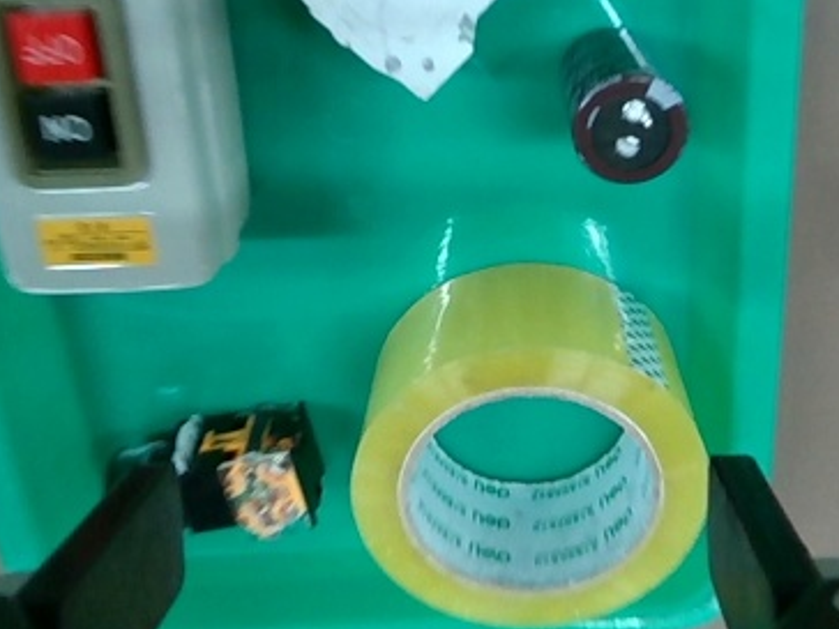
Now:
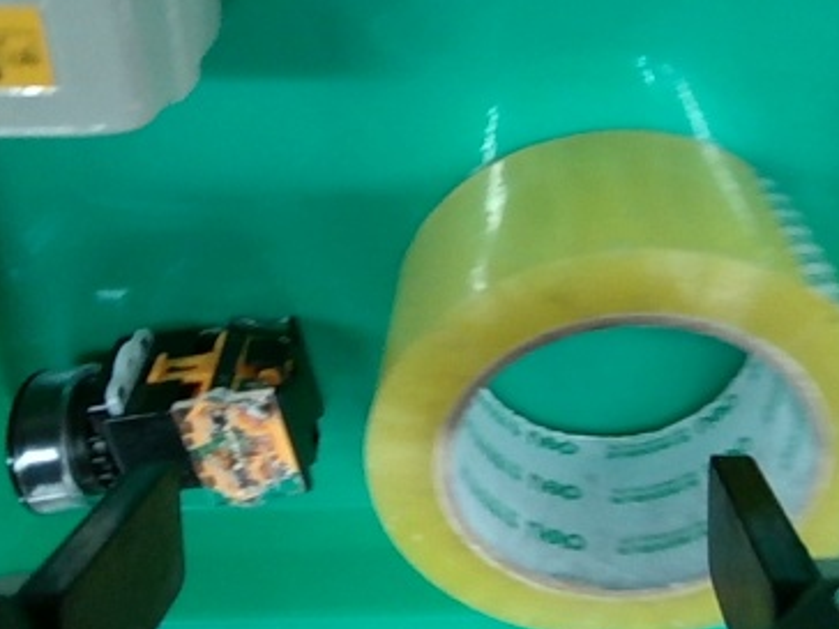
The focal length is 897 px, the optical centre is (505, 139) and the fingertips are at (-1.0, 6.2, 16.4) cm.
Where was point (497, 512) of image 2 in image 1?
[446, 535]
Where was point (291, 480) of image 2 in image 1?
[302, 519]
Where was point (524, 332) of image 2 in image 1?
[452, 403]
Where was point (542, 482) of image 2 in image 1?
[482, 516]
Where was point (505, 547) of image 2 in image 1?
[452, 558]
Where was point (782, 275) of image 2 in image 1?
[621, 361]
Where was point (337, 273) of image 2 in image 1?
[331, 369]
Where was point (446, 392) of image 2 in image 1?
[403, 445]
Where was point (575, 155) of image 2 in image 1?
[487, 282]
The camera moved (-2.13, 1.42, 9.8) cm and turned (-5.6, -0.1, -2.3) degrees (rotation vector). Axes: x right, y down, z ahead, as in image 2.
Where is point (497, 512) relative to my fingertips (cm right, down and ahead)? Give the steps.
In image 1: (446, 535)
Lens distortion: small
Without the rotation = (446, 535) rotated by (5.6, 0.1, 2.3) degrees = (436, 432)
Parallax in y = 432 - 512 = -80 px
Pixels from centre = 432 - 139 = 293 px
Depth = (focal length * move down - pixels from centre * move ahead) / parallax = (897 * 1.42 - 293 * 9.8) / (-80) = (1273.74 - 2871.4) / (-80) = -1597.66 / (-80) = 20.0 cm
Right of the camera = (x - centre x) * depth / focal length = (497 - 505) * 20.0 / 897 = -0.2 cm
Down from the camera = (y - centre y) * depth / focal length = (512 - 139) * 20.0 / 897 = 8.3 cm
From the fingertips = (right, down, depth) - fingertips = (-0.2, 8.3, 20.0) - (-1.0, 6.2, 16.4) = (0.8, 2.1, 3.6) cm
Between the fingers? no
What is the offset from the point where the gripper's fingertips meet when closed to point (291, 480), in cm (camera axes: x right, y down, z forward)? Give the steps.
In image 1: (302, 519)
Lens distortion: small
Without the rotation = (302, 519) rotated by (5.6, 0.1, 2.3) degrees = (298, 411)
Parallax in y = 411 - 480 = -69 px
Pixels from centre = 411 - 139 = 272 px
Depth = (focal length * move down - pixels from centre * move ahead) / parallax = (897 * 1.42 - 272 * 9.8) / (-69) = (1273.74 - 2665.6) / (-69) = -1391.86 / (-69) = 20.2 cm
Right of the camera = (x - centre x) * depth / focal length = (291 - 505) * 20.2 / 897 = -4.8 cm
Down from the camera = (y - centre y) * depth / focal length = (480 - 139) * 20.2 / 897 = 7.7 cm
From the fingertips = (right, down, depth) - fingertips = (-4.8, 7.7, 20.2) - (-1.0, 6.2, 16.4) = (-3.8, 1.5, 3.8) cm
Between the fingers? no
